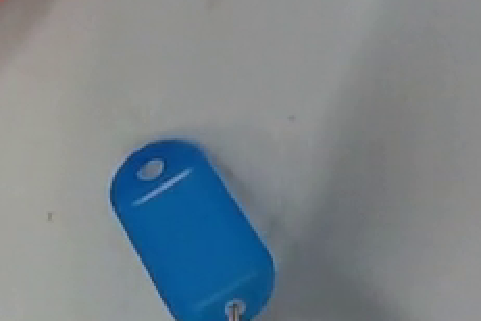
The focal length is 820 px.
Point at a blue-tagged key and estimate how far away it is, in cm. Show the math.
Location: (207, 263)
Opposite edges: (146, 269), (240, 206)
Apparent span = sqrt((240 - 146)^2 + (269 - 206)^2) = 113 px
Actual span: about 2.3 cm
Depth = focal length * actual span / apparent span = 820 * 2.3 / 113 = 16.7 cm
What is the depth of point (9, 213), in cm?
18.3
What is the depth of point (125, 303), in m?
0.181
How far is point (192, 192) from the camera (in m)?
0.164
